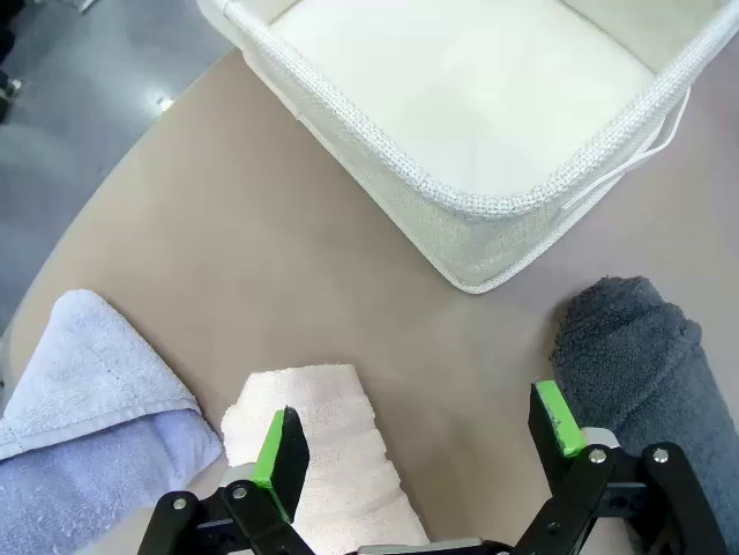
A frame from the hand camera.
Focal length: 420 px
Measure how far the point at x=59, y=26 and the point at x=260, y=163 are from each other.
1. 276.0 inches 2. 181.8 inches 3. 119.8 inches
3.
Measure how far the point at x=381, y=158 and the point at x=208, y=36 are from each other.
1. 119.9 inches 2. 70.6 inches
2.
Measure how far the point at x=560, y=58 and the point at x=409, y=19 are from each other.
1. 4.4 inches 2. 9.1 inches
1.
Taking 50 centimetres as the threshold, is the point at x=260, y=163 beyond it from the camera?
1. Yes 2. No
2.
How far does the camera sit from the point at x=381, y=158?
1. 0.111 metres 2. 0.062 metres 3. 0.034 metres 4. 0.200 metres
1.
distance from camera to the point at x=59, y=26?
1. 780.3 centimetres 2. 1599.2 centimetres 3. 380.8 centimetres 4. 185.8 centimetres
4.
